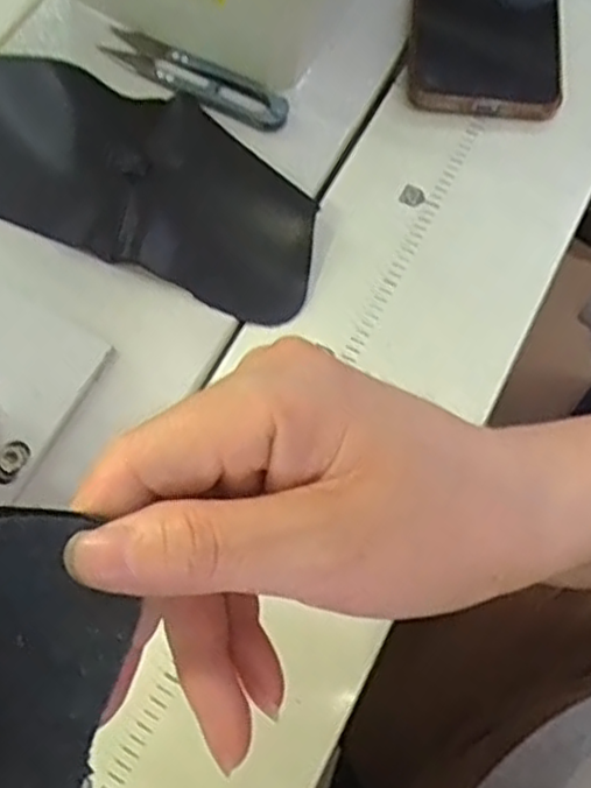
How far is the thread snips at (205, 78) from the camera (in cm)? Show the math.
Edges: (101, 46), (283, 126)
Real size ≈ 10.0 cm
Size in pixels = √((283 - 101)² + (126 - 46)²) = 199 px
Focal length ≈ 820 px
Distance from the camera = focal length × real size / size in pixels = 820 × 10.0 / 199 = 41.2 cm
